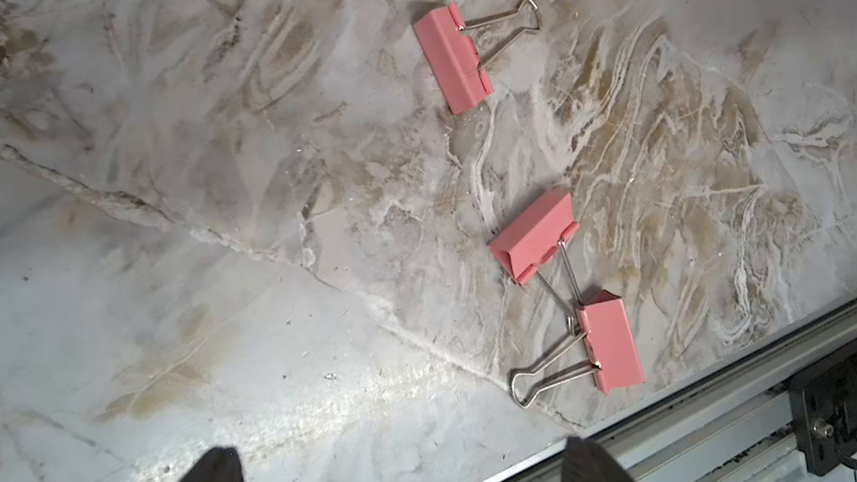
* **wrist-cam vertical offset from the tool axis to the pink binder clip at (x=450, y=51):** up 2.9 centimeters
* **jaw tips to the pink binder clip at (x=450, y=51) forward along the gripper's axis:** 19.4 centimeters
